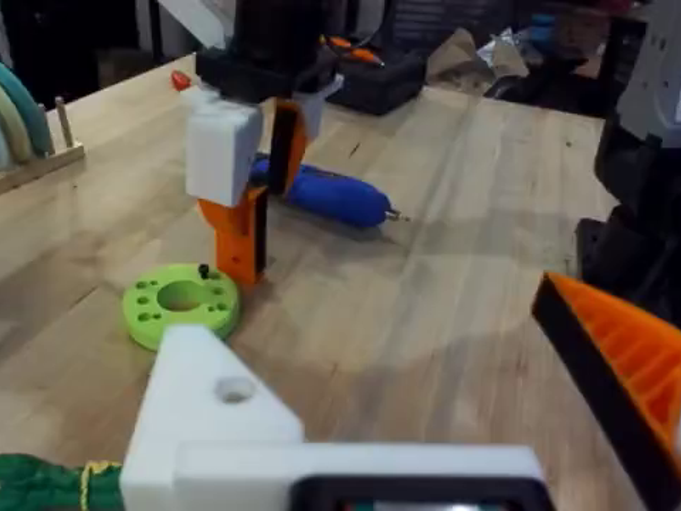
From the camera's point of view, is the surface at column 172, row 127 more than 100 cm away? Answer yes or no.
no
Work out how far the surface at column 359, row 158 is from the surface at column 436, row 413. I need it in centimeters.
The distance is about 39.8 cm.
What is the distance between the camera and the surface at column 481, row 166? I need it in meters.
The depth is 0.691 m.
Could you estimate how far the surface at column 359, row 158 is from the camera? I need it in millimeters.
Somewhere near 675 mm.
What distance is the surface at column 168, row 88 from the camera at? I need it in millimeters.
827 mm, roughly.
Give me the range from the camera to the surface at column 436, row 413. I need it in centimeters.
The surface at column 436, row 413 sits about 35.5 cm away.
